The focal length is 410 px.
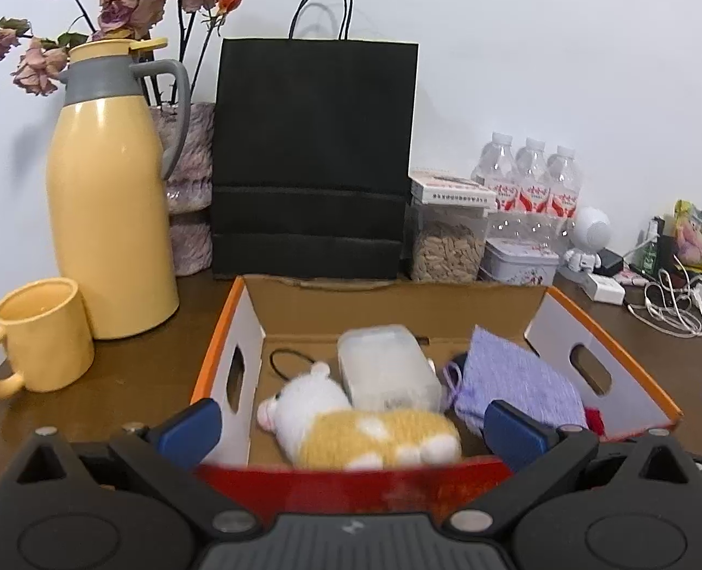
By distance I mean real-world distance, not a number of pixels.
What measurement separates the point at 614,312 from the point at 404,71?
18.30 inches

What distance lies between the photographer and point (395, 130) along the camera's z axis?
0.479 m

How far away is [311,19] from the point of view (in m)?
0.512

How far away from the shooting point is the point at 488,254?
0.576 meters

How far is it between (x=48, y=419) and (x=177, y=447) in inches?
10.76

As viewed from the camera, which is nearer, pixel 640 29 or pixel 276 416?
pixel 276 416

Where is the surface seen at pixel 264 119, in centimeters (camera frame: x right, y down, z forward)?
(-10.9, -21.1, 47.5)

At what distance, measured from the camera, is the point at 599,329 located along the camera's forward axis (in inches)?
12.62

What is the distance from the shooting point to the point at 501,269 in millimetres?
548

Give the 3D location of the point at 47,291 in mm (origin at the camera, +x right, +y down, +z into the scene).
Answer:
(-313, 2, 330)

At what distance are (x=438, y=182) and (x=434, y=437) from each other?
0.352 meters

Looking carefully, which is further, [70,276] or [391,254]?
[391,254]

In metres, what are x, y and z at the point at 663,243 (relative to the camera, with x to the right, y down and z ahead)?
(0.634, -0.096, 0.637)

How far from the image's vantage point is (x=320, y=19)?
0.513 metres

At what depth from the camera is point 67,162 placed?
30.7 centimetres

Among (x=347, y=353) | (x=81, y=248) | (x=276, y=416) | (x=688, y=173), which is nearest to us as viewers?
(x=276, y=416)

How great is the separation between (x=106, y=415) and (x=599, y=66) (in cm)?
86.8

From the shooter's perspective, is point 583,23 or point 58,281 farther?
point 583,23

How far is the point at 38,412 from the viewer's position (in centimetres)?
26.6

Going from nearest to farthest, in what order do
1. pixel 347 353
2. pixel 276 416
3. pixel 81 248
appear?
1. pixel 276 416
2. pixel 347 353
3. pixel 81 248

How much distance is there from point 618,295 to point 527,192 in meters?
0.226

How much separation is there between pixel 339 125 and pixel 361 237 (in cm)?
15.0

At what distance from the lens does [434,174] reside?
547mm
